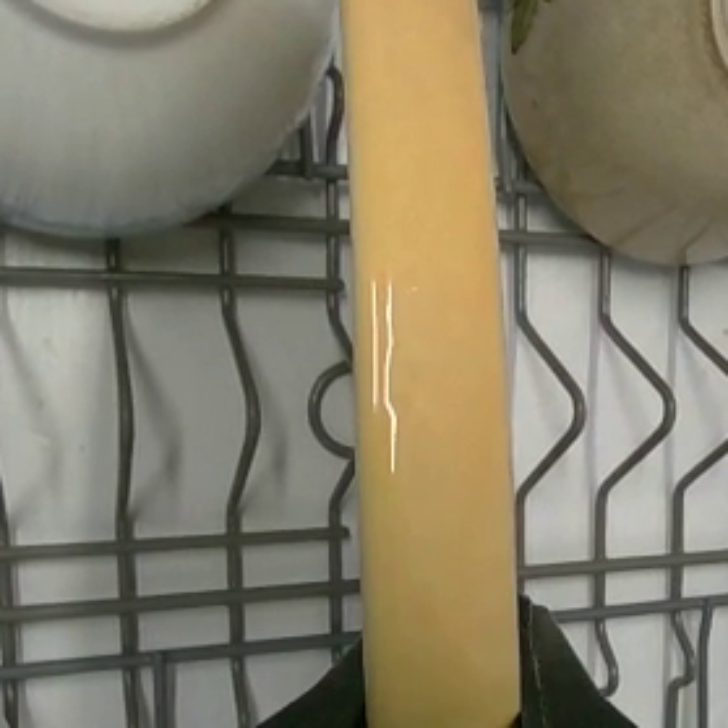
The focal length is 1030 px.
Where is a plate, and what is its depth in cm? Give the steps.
Pixel: (429, 348)
Edges: (362, 486), (511, 480)
Size in pixels = sqrt((511 - 362)**2 + (486 - 480)**2) = 149 px
Real size ~ 1.4 cm
Depth = focal length * real size / size in pixels = 1030 * 1.4 / 149 = 9.7 cm
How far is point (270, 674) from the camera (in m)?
0.293
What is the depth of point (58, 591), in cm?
26.9
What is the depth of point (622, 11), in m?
0.255
